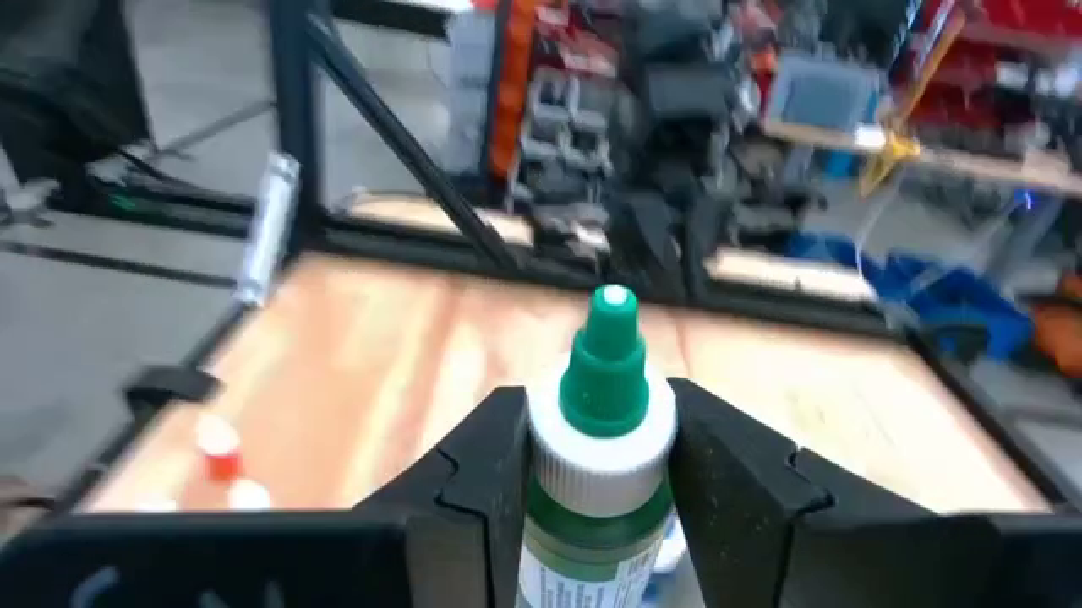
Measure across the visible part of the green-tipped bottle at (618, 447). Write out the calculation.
Real size ≈ 2.2 cm
Edges: (535, 444), (669, 450)
Size in the image = sqrt((669 - 535)^2 + (450 - 444)^2) = 134 px
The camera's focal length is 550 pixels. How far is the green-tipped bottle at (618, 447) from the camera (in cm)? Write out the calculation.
Distance from the camera = focal length * real size / size in the image = 550 * 2.2 / 134 = 9.0 cm
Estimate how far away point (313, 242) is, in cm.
60.1
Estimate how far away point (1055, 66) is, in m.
3.412
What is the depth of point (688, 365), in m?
0.547
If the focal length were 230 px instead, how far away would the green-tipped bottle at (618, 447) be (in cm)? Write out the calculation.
Distance from the camera = focal length * real size / size in the image = 230 * 2.2 / 134 = 3.8 cm
